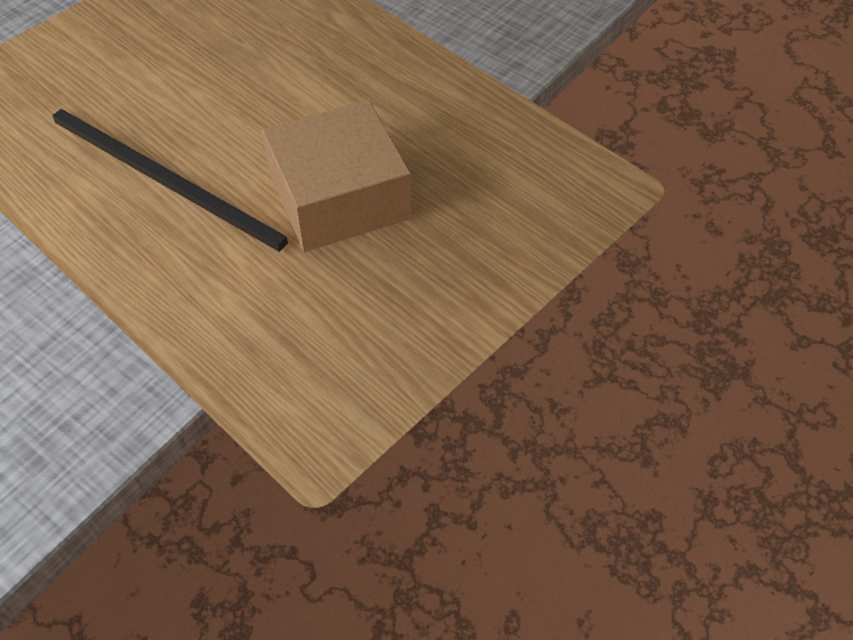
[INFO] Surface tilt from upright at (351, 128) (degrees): 90
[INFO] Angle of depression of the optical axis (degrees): 55
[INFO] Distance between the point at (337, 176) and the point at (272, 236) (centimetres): 7
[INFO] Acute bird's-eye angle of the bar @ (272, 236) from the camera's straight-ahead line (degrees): 57
